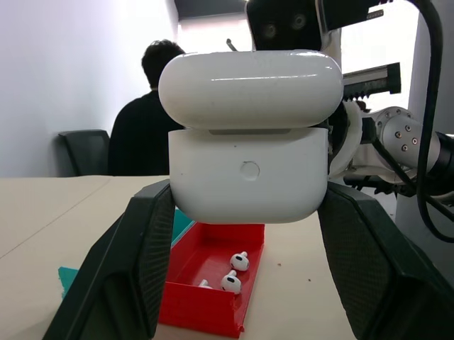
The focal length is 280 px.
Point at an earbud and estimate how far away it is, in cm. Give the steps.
Pixel: (238, 261)
Opposite edges: (230, 261), (248, 261)
Span in pixels = 248 - 230 = 18 px
True span ~ 2.0 cm
Distance = focal length * true span / span in pixels = 280 * 2.0 / 18 = 31.1 cm
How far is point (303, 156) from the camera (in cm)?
8.3
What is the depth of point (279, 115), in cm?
7.6
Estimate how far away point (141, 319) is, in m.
0.065
